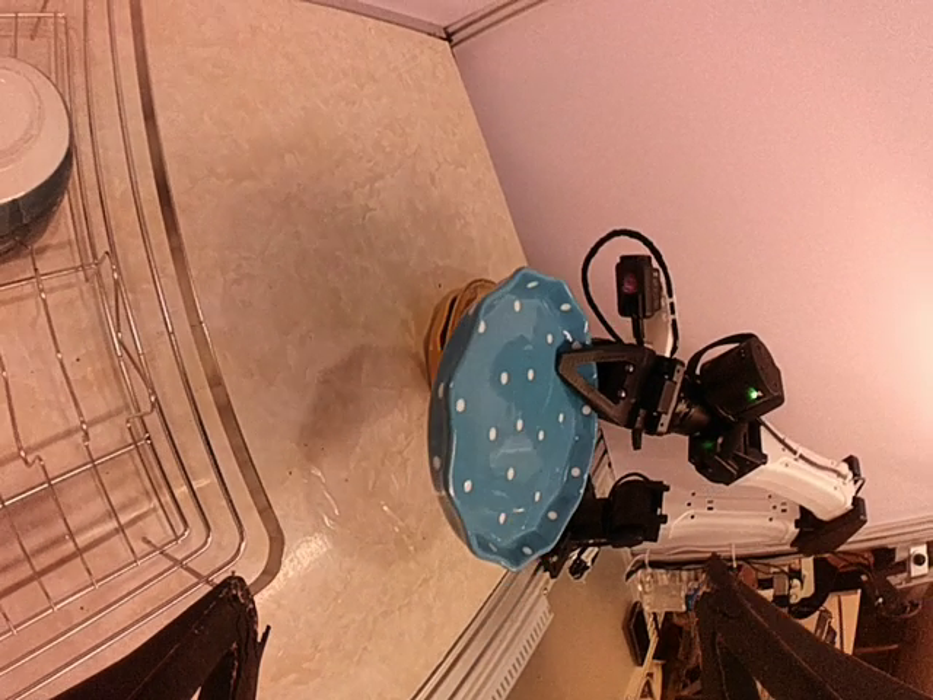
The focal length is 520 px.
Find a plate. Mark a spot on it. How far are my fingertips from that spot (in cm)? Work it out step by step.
Where the fingertips would meet: pixel (474, 605), depth ≈ 9.4 cm
Plate: pixel (510, 430), depth ≈ 32.6 cm
Ahead = object depth - fingertip depth = 32.6 - 9.4 = 23.2 cm
Right of the fingertips ≈ 2.6 cm
Down from the fingertips ≈ 0.0 cm
Straight-line distance = √(ahead² + right² + down²) = √(23.2² + 2.6² + 0.0²) = 23.3 cm
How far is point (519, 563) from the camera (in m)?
0.31
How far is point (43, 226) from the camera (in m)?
0.20
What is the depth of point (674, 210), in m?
0.71
